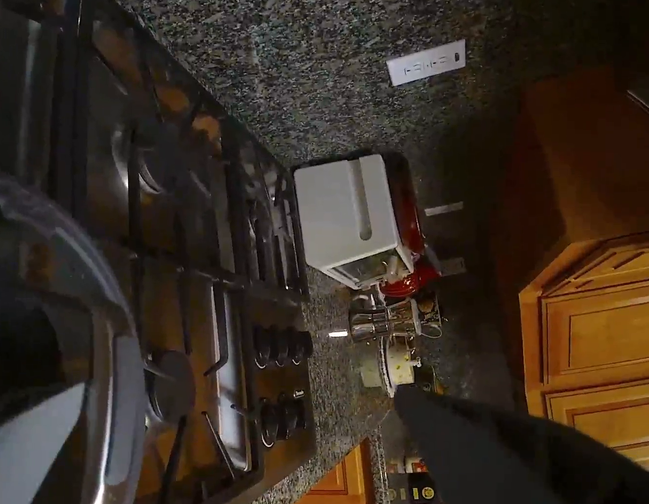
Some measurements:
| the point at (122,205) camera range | 38 cm |
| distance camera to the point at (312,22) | 59 cm |
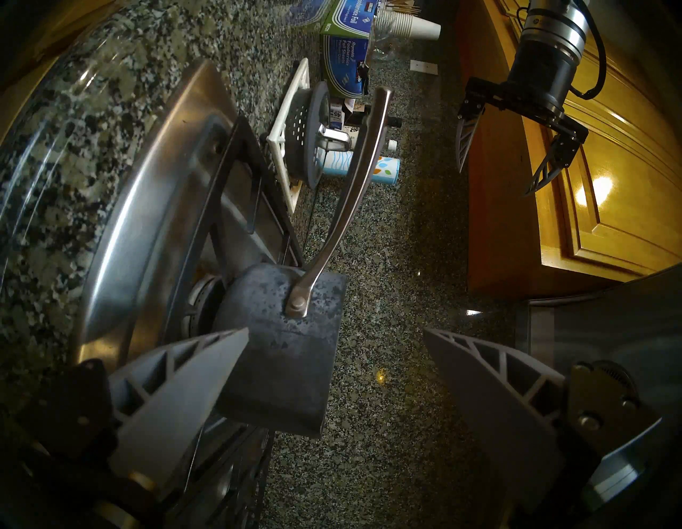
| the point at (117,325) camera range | 12 cm |
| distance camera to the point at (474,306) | 67 cm |
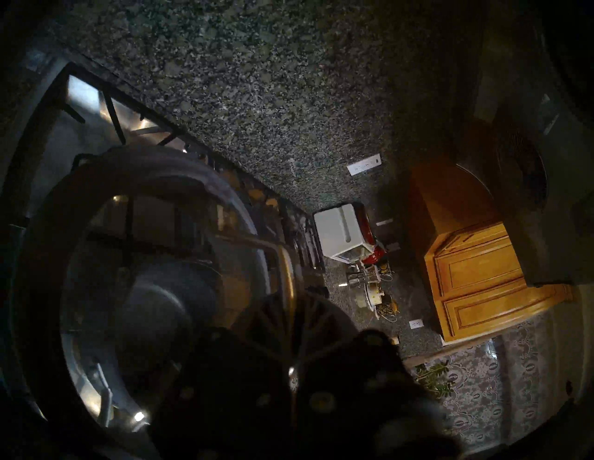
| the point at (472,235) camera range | 80 cm |
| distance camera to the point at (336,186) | 87 cm |
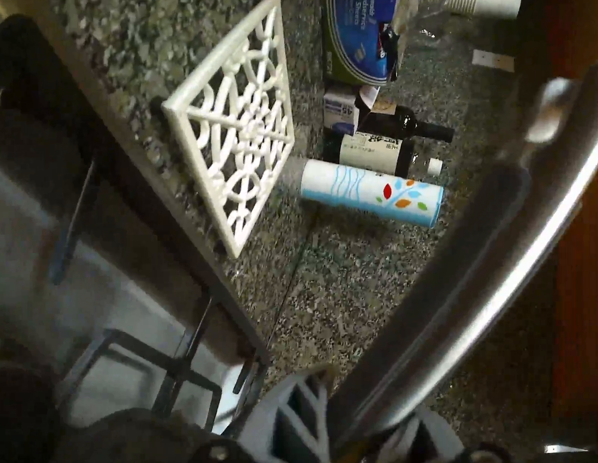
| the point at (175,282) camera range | 26 cm |
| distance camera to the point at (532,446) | 44 cm |
